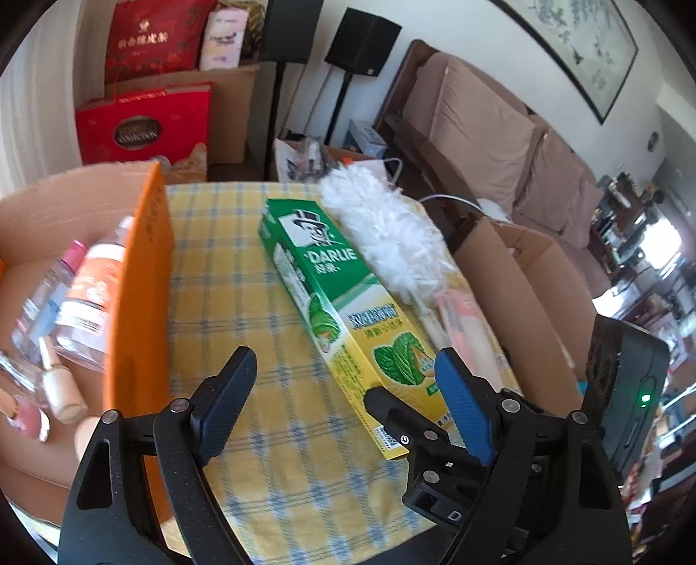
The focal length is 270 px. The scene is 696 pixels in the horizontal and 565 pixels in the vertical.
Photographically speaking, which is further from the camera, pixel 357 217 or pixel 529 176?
pixel 529 176

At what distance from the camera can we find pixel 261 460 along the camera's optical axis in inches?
5.77

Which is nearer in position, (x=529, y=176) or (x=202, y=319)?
(x=202, y=319)

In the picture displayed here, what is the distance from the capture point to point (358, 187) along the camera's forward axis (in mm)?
279

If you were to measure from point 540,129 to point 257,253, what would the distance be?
1.41m

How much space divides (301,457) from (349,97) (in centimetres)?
110.6

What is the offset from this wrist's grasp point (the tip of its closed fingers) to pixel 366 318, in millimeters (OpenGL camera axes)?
(15, 9, -50)

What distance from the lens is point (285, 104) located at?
0.80 m

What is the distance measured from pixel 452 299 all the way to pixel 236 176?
579mm

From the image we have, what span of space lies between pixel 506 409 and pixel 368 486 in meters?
0.14

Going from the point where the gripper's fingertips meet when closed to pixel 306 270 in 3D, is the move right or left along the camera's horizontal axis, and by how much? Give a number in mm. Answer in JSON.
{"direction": "left", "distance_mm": 28}

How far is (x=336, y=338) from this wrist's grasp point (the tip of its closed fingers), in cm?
4.7

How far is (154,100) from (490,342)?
0.69 m

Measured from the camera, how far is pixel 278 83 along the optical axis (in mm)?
616

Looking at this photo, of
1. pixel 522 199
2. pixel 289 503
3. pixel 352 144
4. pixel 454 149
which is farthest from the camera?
pixel 522 199

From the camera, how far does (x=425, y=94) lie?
0.77 meters

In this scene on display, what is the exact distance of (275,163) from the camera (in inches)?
23.19

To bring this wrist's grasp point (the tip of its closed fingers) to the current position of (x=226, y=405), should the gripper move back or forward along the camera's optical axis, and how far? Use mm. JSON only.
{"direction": "back", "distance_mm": 60}

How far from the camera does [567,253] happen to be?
46.52 inches

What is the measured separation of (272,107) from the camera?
2.238ft

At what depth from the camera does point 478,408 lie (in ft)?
0.23

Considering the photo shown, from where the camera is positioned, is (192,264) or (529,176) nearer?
(192,264)

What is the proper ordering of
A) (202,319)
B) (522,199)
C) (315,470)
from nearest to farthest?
(315,470)
(202,319)
(522,199)

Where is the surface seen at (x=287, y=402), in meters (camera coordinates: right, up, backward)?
(-0.042, -0.090, -0.180)

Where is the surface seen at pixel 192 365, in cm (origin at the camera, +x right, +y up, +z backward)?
(-11.5, -6.4, -17.1)

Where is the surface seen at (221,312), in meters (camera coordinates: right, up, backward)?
(-0.103, -0.027, -0.206)

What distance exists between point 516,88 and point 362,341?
148.0cm
